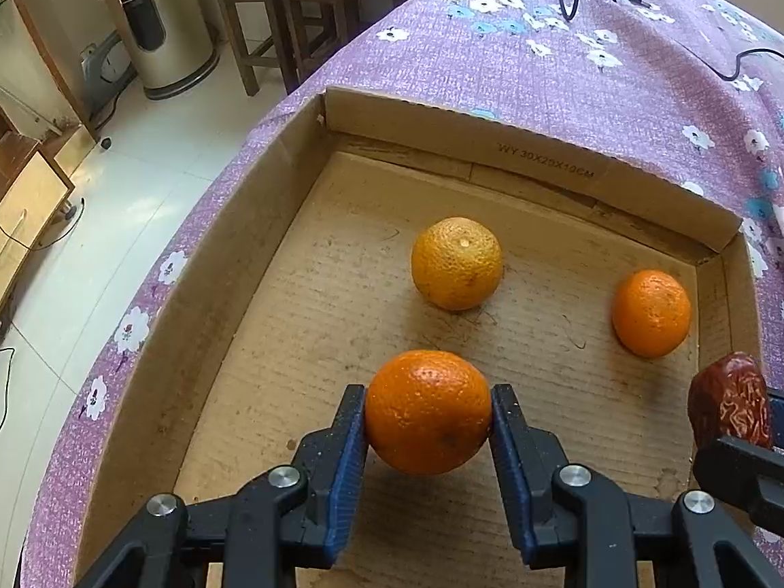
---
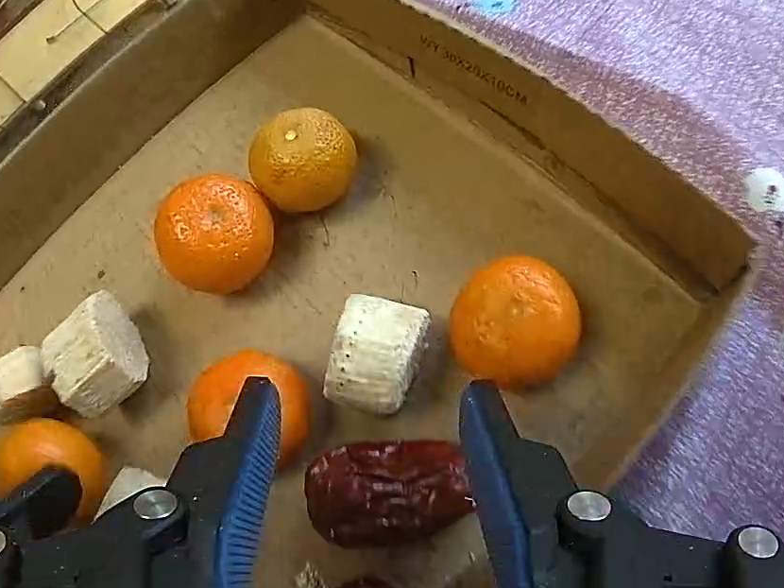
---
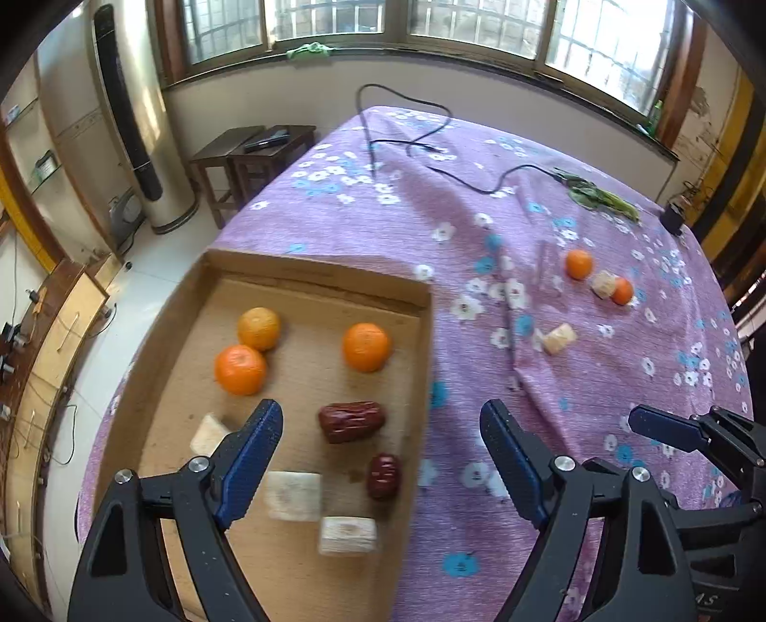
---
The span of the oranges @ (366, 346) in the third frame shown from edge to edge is 36 millimetres.
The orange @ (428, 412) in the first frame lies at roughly 100 millimetres from the camera.
